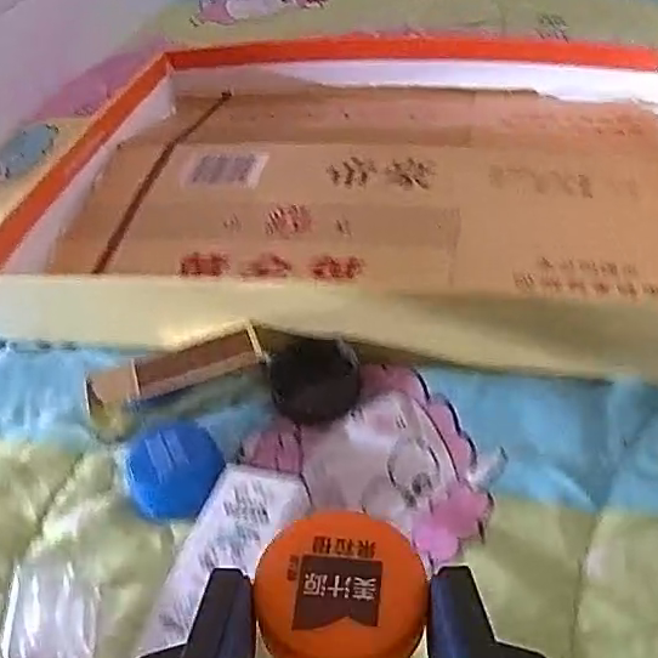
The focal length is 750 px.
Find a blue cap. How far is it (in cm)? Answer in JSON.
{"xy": [172, 466], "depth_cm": 21.3}
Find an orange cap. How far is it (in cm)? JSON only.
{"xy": [341, 586], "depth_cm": 12.0}
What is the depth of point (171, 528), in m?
0.212
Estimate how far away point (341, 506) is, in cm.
21.2
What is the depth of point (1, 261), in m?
0.286
